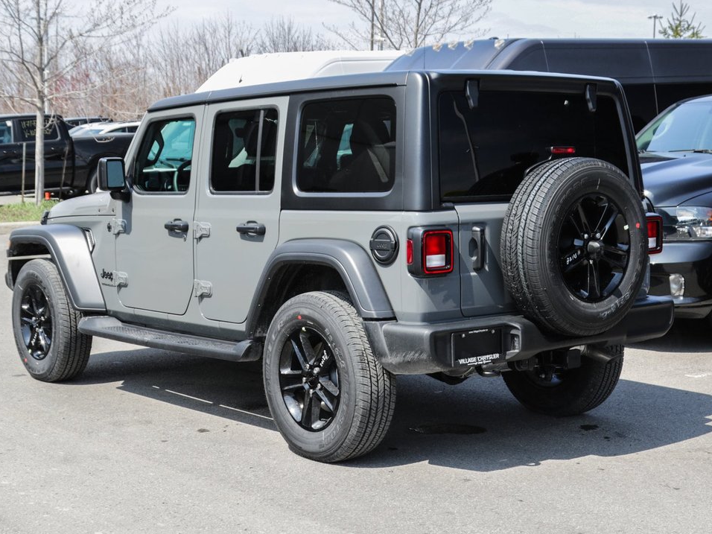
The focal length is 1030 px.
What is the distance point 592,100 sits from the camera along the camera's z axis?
5.38 metres

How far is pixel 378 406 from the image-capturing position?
4856 millimetres

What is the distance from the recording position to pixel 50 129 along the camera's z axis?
1893 centimetres

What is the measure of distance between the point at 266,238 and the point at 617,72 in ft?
26.0

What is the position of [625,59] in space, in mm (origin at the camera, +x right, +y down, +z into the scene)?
(3204, -2473, 12268)

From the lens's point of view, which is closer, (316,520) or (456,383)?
(316,520)

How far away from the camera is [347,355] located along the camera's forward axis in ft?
15.9

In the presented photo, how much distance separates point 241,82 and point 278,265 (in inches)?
355

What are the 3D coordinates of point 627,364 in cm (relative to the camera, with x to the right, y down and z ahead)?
(194, 70, 737)

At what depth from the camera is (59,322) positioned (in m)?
6.80

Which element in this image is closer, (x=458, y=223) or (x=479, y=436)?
(x=458, y=223)

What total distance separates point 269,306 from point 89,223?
1952 millimetres

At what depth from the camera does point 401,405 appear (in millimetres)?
6362

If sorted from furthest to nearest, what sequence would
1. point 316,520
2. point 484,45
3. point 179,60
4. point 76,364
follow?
point 179,60, point 484,45, point 76,364, point 316,520

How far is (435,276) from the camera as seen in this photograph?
4.70 metres

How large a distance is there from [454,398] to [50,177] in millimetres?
14084

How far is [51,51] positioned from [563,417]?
50.8 ft

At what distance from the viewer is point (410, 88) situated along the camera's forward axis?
479 cm

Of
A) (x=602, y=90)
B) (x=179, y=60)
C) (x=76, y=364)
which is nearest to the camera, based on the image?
(x=602, y=90)

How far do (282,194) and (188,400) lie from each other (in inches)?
72.2

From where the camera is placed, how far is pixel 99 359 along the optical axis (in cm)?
794

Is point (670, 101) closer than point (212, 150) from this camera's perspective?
No

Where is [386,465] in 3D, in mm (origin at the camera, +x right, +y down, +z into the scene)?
(149, 977, 5089)
